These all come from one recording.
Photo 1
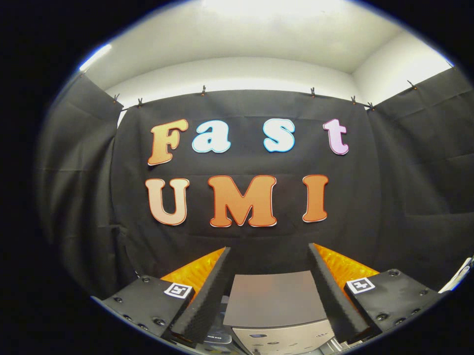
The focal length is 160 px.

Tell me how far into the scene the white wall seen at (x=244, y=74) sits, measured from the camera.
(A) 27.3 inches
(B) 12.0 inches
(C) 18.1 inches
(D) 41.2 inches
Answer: (D) 41.2 inches
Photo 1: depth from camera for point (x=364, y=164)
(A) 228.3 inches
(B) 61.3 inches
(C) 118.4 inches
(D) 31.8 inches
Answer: (D) 31.8 inches
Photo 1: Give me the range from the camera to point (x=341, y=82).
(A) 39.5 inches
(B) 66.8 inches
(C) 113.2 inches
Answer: (A) 39.5 inches
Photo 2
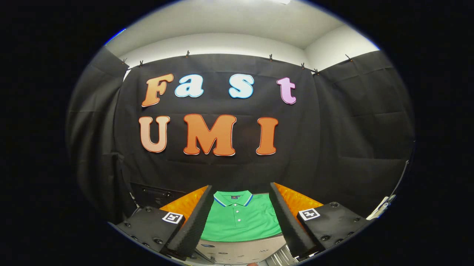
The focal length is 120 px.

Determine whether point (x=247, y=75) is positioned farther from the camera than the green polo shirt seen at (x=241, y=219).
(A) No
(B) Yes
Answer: (B) Yes
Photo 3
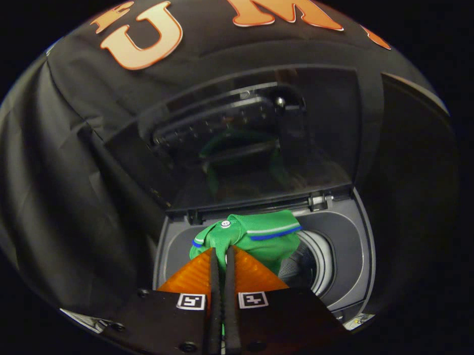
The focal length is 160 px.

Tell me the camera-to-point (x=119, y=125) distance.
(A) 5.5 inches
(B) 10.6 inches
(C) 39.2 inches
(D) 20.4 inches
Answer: (D) 20.4 inches
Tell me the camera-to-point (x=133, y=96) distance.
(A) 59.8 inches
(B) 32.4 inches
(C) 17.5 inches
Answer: (C) 17.5 inches
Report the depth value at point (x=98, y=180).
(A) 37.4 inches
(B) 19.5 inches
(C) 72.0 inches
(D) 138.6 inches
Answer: (B) 19.5 inches
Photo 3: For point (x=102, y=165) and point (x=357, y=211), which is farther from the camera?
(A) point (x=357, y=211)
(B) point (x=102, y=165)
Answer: (B) point (x=102, y=165)
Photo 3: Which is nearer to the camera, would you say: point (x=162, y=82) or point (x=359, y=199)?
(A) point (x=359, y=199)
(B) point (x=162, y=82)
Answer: (A) point (x=359, y=199)
